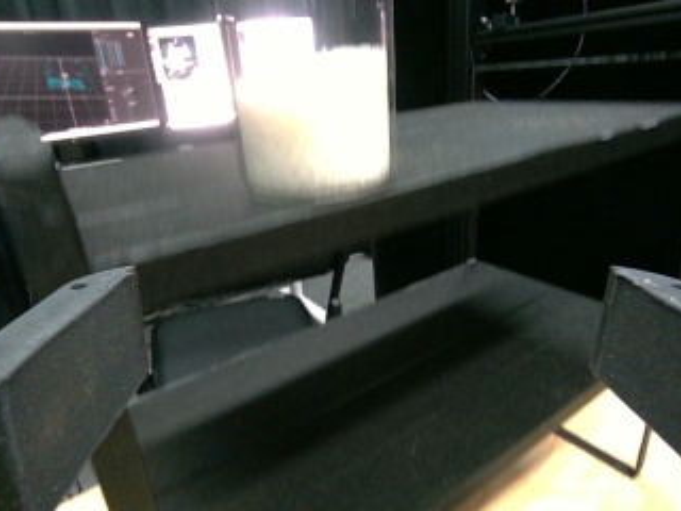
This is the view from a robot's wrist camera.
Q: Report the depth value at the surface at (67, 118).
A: The surface at (67, 118) sits about 1428 millimeters away.
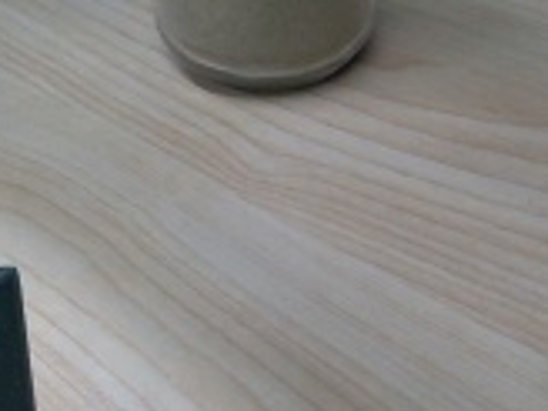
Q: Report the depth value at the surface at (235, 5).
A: The surface at (235, 5) sits about 177 millimeters away.
